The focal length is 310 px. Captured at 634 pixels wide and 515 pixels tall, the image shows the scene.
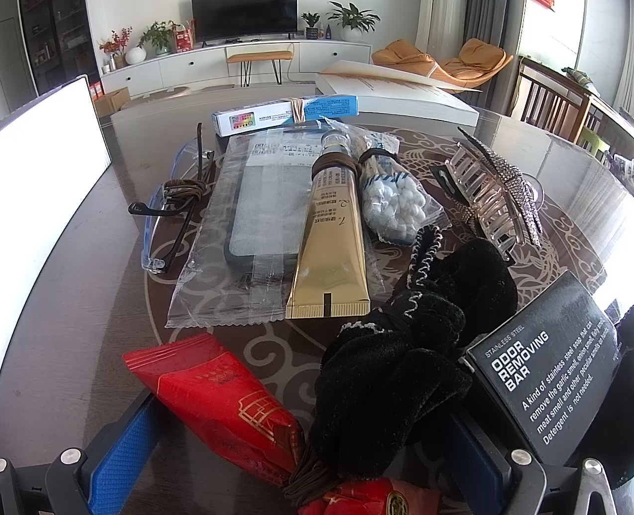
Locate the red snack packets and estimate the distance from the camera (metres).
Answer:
(282,436), 0.081 metres

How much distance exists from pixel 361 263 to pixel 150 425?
0.372 feet

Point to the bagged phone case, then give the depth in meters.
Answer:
[248,217], 0.173 meters

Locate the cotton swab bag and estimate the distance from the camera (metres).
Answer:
[394,194], 0.166 metres

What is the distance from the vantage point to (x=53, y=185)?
0.547ft

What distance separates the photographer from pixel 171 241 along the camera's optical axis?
0.177 metres

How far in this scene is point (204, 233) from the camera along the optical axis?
0.170 meters

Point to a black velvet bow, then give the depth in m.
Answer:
(406, 357), 0.087 m

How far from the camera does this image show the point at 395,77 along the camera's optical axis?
1.312ft

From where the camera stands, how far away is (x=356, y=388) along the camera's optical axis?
0.083m

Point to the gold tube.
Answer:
[332,238]

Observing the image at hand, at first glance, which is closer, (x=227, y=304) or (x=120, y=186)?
(x=227, y=304)

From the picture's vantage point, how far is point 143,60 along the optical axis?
2158 millimetres

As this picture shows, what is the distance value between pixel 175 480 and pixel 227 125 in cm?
28.0

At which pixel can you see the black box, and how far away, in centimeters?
(546, 382), 8.6 centimeters

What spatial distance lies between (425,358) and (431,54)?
2.890 meters

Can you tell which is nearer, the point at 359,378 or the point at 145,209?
the point at 359,378

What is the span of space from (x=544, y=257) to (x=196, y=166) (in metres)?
0.300

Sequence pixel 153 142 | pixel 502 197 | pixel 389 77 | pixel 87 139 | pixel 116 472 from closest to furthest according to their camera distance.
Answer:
pixel 116 472 < pixel 502 197 < pixel 87 139 < pixel 153 142 < pixel 389 77

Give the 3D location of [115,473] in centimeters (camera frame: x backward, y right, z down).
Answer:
(-5.4, -5.7, 6.0)

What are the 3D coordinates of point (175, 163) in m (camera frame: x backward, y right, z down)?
(-0.246, -0.127, -0.090)

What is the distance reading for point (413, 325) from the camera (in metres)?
0.099

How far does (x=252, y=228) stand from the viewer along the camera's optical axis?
167mm
